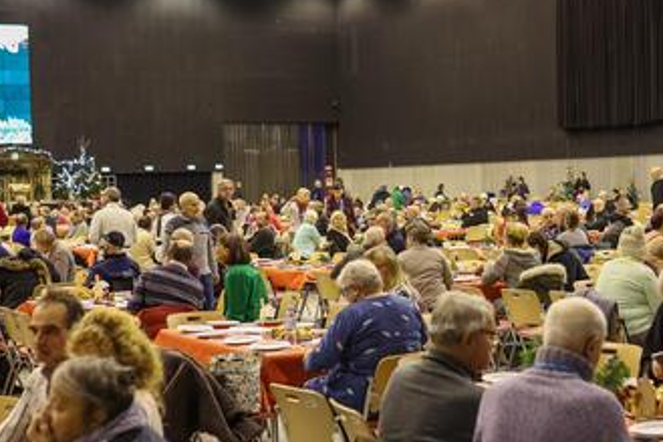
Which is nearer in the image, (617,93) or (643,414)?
(643,414)

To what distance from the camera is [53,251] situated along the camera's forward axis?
11620 millimetres

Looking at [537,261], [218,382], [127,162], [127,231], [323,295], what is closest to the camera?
[218,382]

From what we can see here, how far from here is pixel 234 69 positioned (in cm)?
3102

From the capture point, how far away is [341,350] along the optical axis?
19.5 feet

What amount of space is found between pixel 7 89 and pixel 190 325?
69.0ft

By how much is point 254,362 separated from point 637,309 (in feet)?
7.71

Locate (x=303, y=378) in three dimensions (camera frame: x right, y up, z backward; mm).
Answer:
(-148, -832, -6761)

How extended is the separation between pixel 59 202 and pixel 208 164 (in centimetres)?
640

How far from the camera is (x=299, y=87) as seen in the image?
105 feet

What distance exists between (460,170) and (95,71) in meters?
8.52

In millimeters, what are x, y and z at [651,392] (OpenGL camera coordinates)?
(1157, -619, -4528)

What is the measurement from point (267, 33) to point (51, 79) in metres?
5.52

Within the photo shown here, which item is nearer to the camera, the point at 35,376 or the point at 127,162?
the point at 35,376

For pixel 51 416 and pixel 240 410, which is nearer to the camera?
pixel 51 416

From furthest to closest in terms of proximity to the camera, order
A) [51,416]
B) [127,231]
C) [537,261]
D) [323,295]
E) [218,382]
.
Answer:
1. [127,231]
2. [323,295]
3. [537,261]
4. [218,382]
5. [51,416]

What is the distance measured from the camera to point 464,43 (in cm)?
2858

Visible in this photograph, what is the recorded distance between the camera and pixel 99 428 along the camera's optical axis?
3.09 m

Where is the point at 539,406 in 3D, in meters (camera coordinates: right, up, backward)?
(0.55, -0.49, -3.35)

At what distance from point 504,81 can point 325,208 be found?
9.07 m

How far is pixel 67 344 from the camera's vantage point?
4.21 meters

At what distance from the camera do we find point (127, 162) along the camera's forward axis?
2955 cm

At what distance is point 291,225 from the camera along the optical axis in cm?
1871
